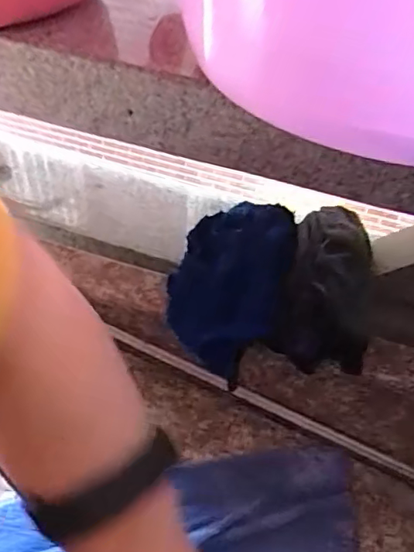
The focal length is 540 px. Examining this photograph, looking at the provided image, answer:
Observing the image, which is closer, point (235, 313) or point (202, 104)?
point (202, 104)

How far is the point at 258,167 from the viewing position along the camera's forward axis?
0.361 meters

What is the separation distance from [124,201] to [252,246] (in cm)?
19.4

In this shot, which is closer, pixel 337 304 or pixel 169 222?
pixel 337 304

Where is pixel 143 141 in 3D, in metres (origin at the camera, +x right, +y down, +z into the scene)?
(-0.044, -0.094, 0.381)

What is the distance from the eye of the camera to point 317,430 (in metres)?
0.464

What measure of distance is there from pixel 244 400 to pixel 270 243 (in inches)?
5.67

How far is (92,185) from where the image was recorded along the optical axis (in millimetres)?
567

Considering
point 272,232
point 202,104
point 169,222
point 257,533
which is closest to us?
point 202,104

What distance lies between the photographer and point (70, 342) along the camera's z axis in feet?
0.730

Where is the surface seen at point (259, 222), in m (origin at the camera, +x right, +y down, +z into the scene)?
(0.045, -0.045, 0.459)

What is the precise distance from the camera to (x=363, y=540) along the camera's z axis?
15.95 inches

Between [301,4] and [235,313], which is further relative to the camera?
[235,313]

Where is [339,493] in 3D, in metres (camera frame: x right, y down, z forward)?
(0.106, 0.174, 0.422)

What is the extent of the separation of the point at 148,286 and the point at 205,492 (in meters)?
0.163

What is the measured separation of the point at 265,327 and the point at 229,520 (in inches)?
5.64

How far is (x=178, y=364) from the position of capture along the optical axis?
471mm

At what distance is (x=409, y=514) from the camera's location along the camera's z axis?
16.94 inches

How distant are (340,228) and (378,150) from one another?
0.178 m

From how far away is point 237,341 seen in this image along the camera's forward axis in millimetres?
388

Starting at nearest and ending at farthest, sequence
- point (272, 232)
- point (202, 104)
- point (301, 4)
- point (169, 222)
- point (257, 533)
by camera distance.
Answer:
point (301, 4) < point (202, 104) < point (257, 533) < point (272, 232) < point (169, 222)

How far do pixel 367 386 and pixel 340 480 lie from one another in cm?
8.3

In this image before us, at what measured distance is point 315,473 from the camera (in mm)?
427
